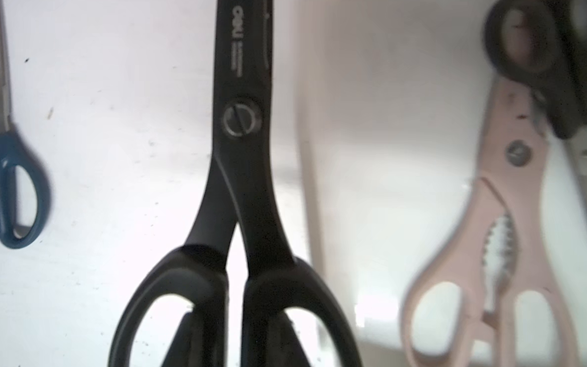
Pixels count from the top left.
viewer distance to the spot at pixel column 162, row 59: 17.4 cm
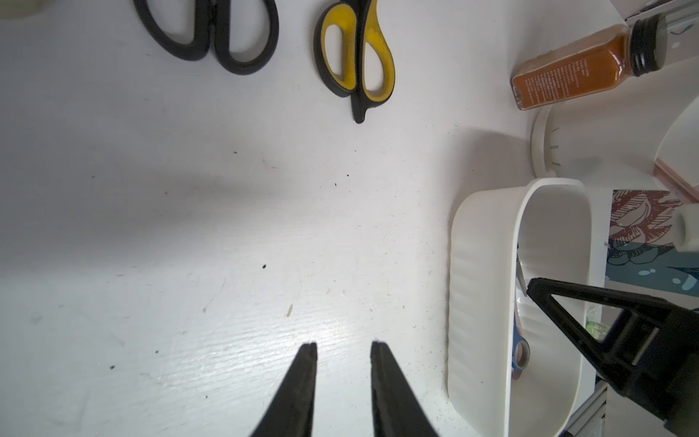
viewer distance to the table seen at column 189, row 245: 13.6 cm
